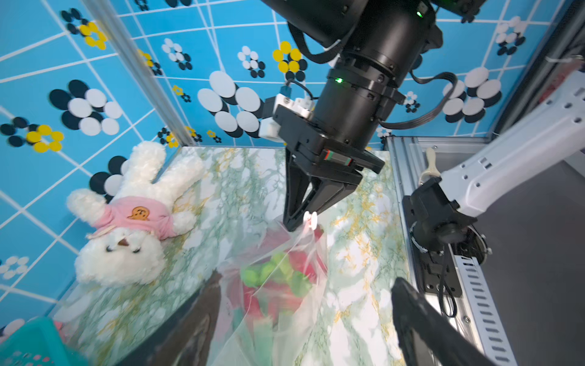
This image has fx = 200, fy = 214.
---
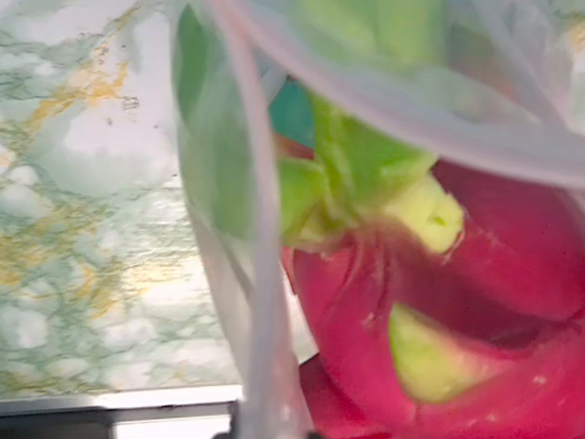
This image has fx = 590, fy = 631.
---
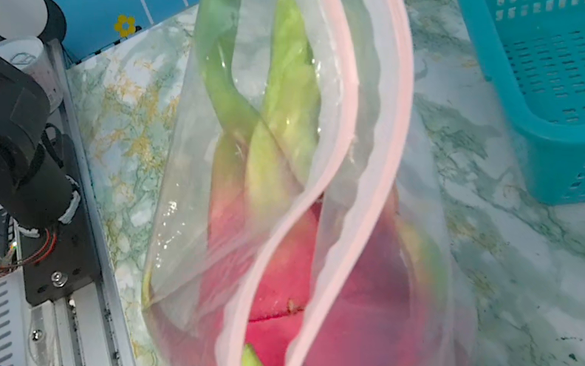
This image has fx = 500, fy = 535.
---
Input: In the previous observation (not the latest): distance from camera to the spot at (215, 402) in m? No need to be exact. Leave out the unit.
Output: 0.37
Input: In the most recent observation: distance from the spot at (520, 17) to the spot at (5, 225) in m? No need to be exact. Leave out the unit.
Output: 0.53
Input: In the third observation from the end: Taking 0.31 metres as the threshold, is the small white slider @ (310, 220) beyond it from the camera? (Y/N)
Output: N
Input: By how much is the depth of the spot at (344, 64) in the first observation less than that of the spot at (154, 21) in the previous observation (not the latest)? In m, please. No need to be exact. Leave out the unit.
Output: 0.14
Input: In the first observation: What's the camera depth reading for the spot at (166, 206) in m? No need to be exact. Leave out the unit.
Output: 0.50
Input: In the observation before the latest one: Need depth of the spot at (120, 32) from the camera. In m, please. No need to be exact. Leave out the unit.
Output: 0.30
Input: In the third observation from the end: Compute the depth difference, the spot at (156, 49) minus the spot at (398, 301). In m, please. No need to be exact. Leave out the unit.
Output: 0.48
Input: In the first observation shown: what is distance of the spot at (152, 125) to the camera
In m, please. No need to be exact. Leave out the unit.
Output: 0.65
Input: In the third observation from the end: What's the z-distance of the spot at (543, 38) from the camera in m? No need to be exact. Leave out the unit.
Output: 0.43
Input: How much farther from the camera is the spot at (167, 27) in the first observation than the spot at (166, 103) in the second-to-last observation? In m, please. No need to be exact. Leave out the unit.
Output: 0.21
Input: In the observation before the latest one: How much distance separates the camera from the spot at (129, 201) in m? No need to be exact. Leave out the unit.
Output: 0.33
